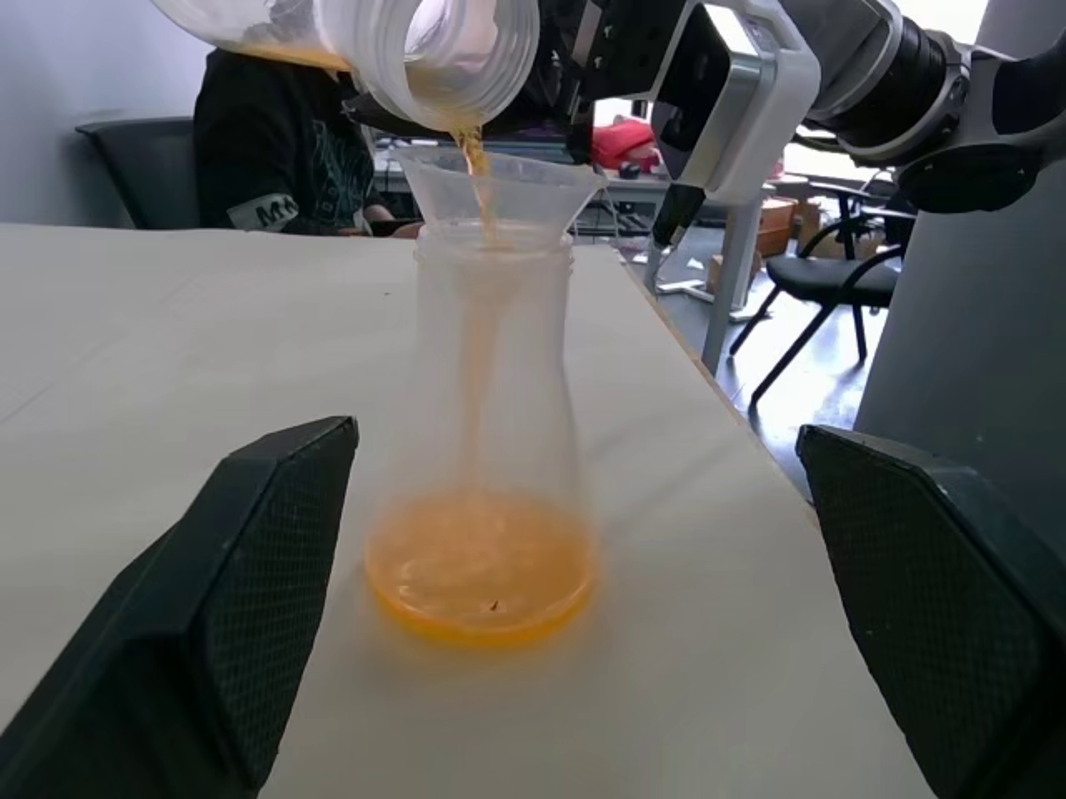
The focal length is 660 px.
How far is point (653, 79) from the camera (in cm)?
19.7
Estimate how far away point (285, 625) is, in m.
0.073
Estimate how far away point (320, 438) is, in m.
0.087
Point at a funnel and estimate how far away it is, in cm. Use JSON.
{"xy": [550, 200], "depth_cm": 16.5}
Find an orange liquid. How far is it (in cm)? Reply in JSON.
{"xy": [483, 581], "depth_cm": 23.1}
